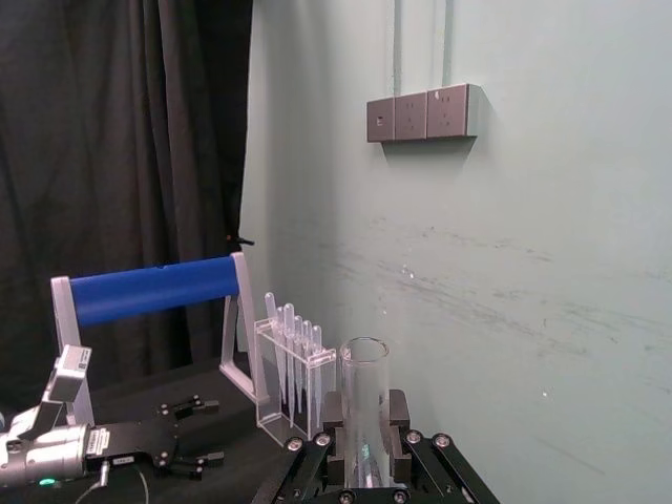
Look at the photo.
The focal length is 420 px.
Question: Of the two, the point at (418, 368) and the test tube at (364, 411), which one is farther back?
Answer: the point at (418, 368)

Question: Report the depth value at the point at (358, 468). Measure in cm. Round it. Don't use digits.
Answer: fifteen centimetres

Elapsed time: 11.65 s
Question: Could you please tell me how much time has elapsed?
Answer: The elapsed time is 11.65 seconds.

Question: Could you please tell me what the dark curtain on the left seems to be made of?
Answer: It seems to be made of fabric.

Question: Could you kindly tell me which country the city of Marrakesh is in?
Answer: Marrakesh is in Morocco.

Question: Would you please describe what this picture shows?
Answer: A gripper holds a clear glass tube near a pale green wall, with a transparent rack of plastic droppers, a blue and grey frame, another robotic gripper and a dark curtain nearby.

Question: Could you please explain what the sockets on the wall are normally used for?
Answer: They are normally used to plug in electrical devices and supply them with power.

